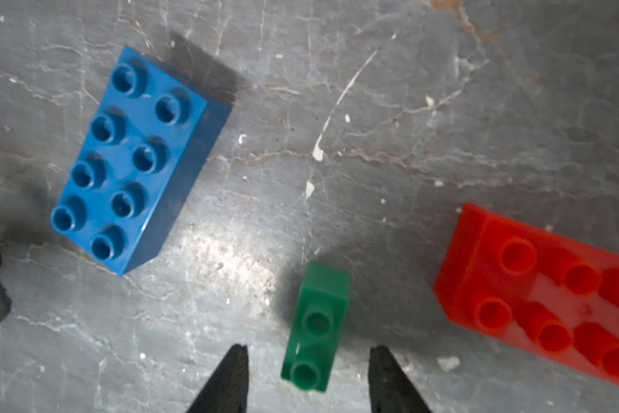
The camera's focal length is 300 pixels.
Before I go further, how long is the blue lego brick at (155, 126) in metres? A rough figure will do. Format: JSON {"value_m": 0.06}
